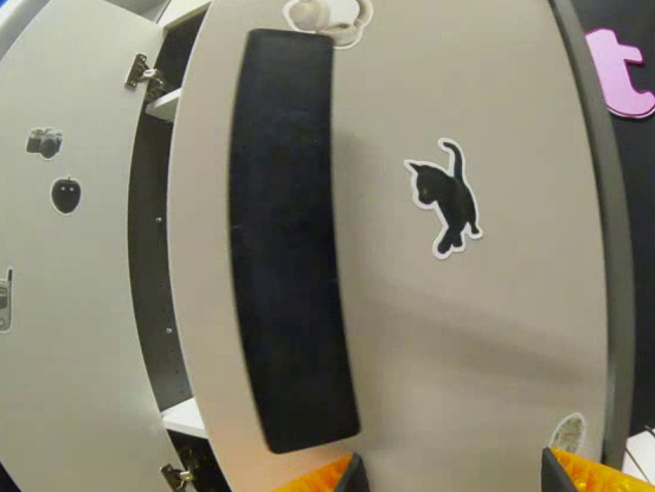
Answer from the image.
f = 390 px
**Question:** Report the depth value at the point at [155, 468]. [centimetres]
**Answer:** 39.2 cm.

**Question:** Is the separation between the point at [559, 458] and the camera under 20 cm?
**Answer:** Yes.

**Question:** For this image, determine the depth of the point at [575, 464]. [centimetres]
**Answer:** 9.5 cm.

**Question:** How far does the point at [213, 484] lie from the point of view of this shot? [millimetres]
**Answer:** 472 mm.

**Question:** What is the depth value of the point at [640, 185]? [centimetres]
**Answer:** 44.8 cm.

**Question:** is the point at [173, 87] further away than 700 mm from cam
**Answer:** No.

